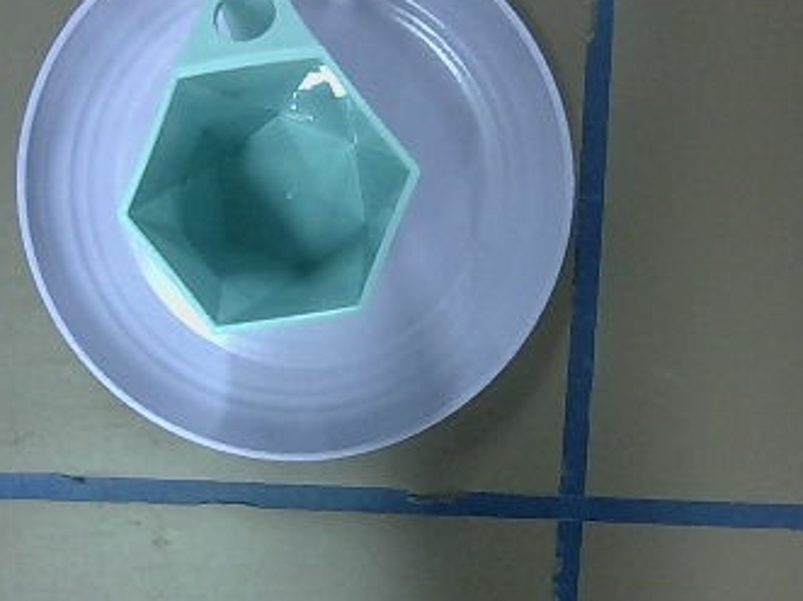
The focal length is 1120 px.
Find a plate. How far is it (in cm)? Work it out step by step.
Pixel: (462, 328)
Endpoints: (18, 182), (573, 182)
Apparent size = 573 - 18 = 555 px
Actual size ≈ 20.2 cm
Distance from the camera = focal length × actual size / apparent size = 1120 × 20.2 / 555 = 40.8 cm
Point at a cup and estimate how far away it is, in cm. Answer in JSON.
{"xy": [265, 204], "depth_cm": 42.8}
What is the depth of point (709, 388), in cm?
44.0
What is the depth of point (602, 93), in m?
0.431
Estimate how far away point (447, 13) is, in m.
0.417
